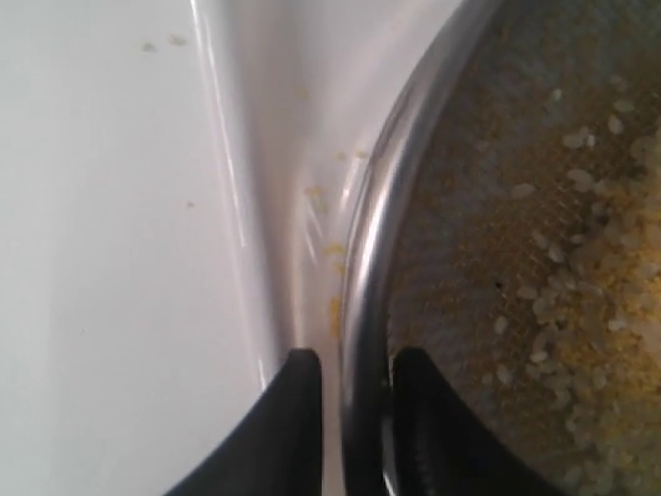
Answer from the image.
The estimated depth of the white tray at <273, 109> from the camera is 0.129 m.
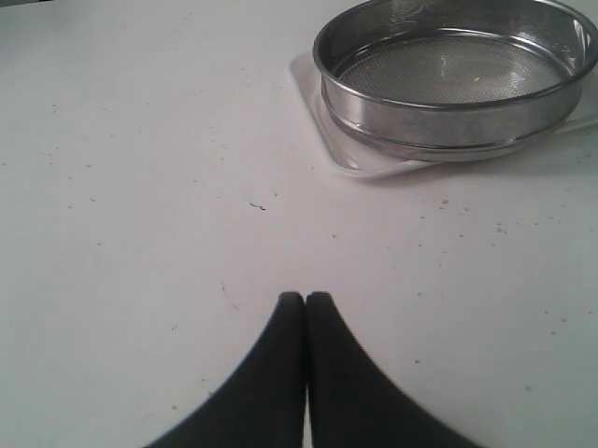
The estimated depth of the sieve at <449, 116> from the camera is 0.287 m.
